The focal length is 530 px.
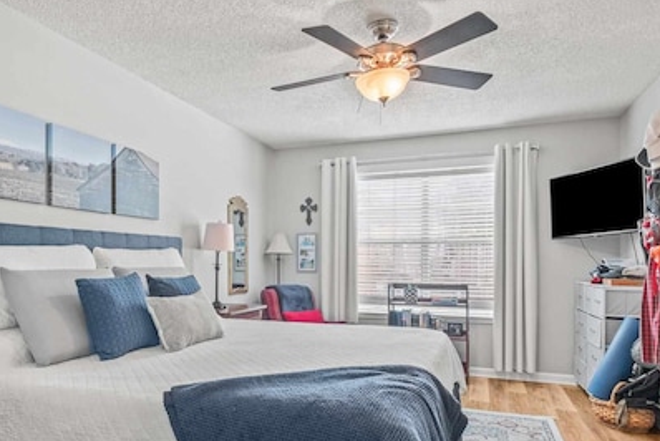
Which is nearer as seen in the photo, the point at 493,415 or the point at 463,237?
the point at 493,415

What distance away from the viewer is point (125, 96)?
11.8 ft

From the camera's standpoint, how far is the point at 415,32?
3214 millimetres

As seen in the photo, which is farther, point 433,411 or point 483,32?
point 483,32

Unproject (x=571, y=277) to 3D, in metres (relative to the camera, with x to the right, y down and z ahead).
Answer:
(2.25, 0.55, 5.27)

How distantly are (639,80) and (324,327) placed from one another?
118 inches

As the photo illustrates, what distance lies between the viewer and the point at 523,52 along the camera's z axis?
3.58m

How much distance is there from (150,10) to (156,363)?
186 centimetres

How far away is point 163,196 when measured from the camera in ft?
13.1

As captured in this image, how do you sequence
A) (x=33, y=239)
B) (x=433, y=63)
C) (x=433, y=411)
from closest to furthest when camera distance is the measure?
(x=433, y=411)
(x=33, y=239)
(x=433, y=63)

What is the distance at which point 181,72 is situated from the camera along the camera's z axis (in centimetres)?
368

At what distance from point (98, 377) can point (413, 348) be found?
55.3 inches

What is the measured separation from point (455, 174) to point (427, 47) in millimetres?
3134

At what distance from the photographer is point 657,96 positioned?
4.16 metres

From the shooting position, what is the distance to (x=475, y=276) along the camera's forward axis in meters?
5.65

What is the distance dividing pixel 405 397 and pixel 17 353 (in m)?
1.54

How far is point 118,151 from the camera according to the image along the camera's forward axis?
3.47 m

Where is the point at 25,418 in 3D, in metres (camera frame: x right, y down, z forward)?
(-1.04, 0.68, 1.68)

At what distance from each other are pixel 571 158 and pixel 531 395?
2.24 metres

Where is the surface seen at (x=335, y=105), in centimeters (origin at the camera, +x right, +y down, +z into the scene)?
(3, -96, 458)

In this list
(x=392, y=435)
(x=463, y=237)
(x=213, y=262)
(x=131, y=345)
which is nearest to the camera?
(x=392, y=435)

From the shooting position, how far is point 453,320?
5504mm
